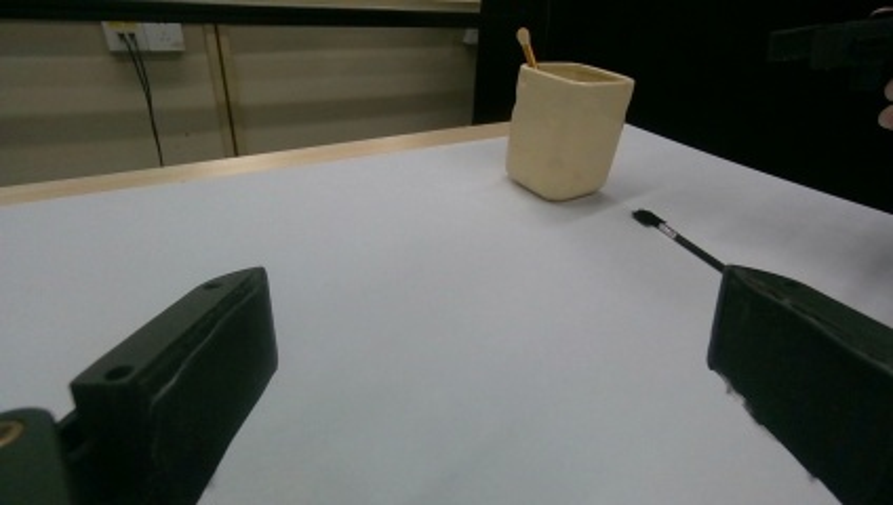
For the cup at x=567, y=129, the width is 3.9 inches.
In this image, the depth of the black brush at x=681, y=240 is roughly 15.2 inches.
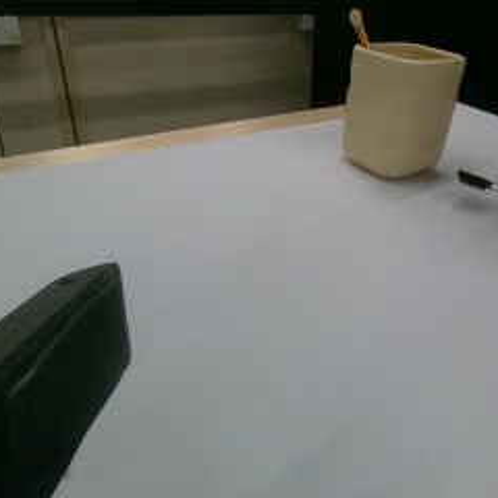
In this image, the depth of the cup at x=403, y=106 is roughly 15.4 inches.
